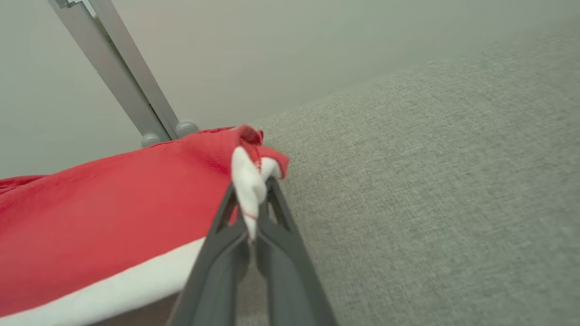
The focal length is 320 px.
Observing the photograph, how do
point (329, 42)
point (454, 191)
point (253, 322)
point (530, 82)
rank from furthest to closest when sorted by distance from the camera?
point (329, 42)
point (530, 82)
point (454, 191)
point (253, 322)

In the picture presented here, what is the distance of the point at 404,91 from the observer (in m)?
0.23

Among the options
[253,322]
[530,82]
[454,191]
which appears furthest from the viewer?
[530,82]

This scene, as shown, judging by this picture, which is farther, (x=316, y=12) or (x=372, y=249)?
(x=316, y=12)

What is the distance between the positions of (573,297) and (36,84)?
0.63 metres

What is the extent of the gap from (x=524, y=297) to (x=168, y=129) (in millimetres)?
538

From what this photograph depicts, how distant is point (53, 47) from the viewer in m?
0.43

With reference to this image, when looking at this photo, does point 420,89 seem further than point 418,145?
Yes

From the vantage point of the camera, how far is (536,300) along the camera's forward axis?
116 mm

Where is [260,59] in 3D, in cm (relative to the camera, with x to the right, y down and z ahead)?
(-4.7, -16.4, 50.3)

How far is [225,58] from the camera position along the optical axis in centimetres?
49.2

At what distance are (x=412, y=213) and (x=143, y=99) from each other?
48.8 centimetres

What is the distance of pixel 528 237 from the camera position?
0.436 ft

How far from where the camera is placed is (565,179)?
0.486 ft

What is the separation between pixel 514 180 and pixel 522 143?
26 mm

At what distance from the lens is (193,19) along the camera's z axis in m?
0.45

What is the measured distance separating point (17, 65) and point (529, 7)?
0.80 metres

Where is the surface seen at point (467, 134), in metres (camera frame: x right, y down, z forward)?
(0.092, -0.015, 0.182)

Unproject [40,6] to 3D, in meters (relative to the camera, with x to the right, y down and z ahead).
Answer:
(-0.347, -0.221, 0.393)

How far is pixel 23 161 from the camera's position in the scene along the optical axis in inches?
21.23

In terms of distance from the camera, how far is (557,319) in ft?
0.36

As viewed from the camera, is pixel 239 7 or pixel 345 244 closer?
pixel 345 244

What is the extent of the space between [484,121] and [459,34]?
0.42 metres
